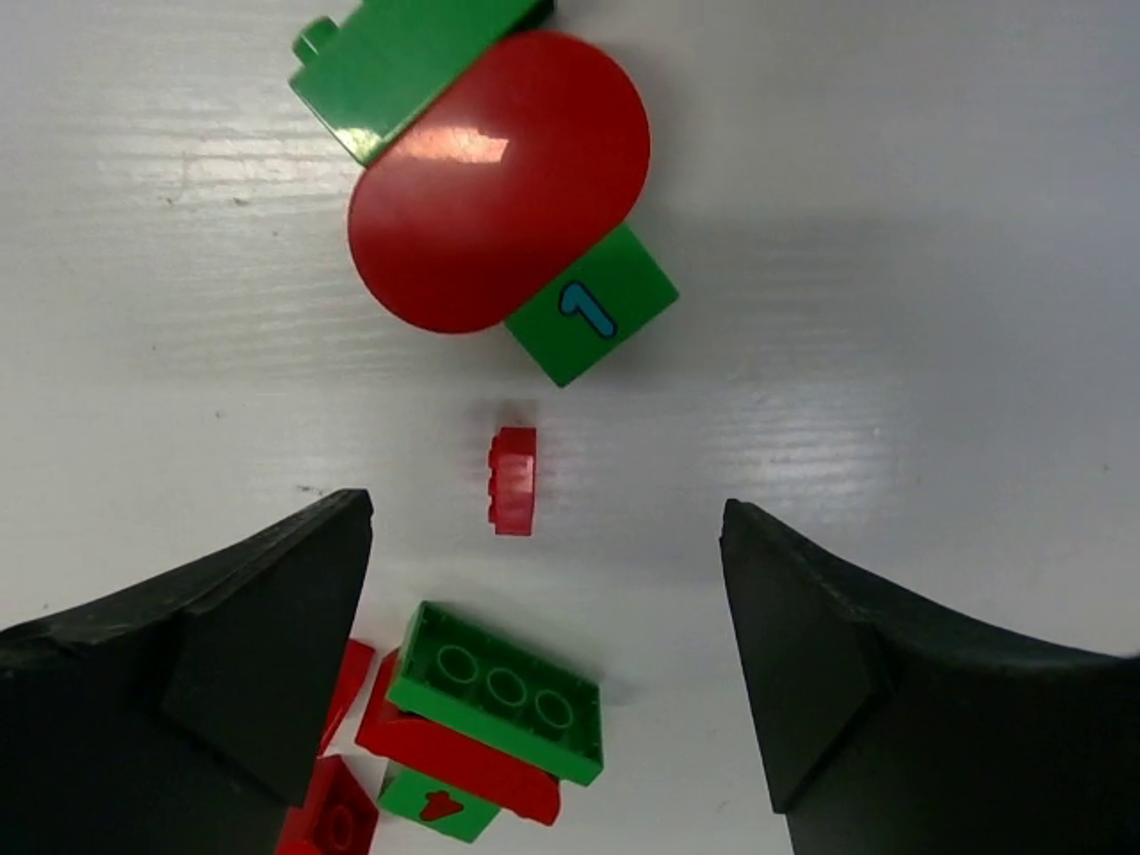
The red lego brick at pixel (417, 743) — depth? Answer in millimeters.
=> 188 mm
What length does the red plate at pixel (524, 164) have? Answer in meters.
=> 0.062 m
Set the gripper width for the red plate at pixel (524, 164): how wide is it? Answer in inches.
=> 1.5 in
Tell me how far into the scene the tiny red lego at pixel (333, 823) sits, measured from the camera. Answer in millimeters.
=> 224 mm
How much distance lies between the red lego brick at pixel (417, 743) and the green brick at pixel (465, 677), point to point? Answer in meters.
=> 0.021 m
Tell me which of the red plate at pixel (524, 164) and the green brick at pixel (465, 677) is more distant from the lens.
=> the green brick
